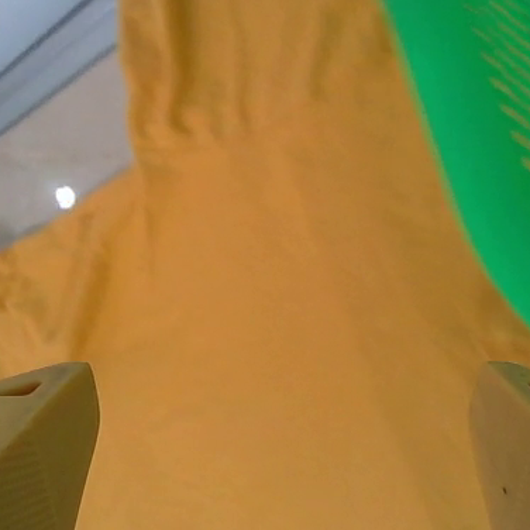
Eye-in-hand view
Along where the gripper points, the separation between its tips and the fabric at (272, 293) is 0.153 metres.
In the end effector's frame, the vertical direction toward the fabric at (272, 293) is down.
